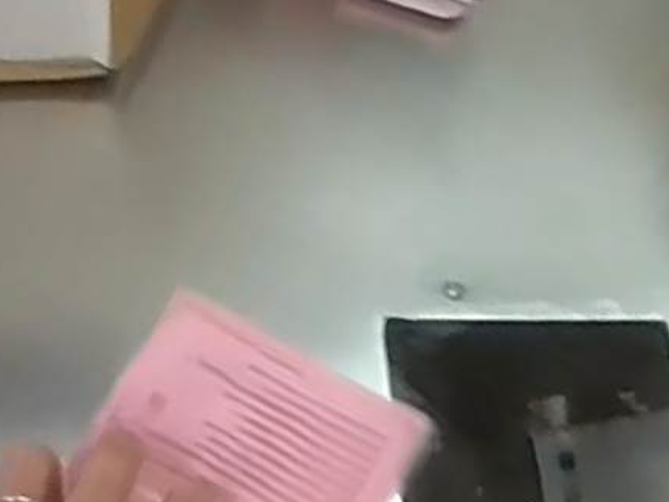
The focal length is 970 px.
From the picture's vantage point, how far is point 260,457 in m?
0.401

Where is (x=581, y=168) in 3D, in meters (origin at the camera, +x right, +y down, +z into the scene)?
(0.119, -0.042, 0.515)

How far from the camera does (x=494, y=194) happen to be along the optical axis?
0.524m

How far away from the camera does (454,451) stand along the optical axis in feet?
1.646

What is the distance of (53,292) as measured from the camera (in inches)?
24.48

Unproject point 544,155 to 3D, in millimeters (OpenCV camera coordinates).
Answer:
(103, -49, 524)

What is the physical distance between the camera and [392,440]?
1.340 feet

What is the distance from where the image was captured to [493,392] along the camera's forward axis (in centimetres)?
53.3

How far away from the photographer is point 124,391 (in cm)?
39.6

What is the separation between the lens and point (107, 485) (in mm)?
336

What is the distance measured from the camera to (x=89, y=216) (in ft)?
1.997
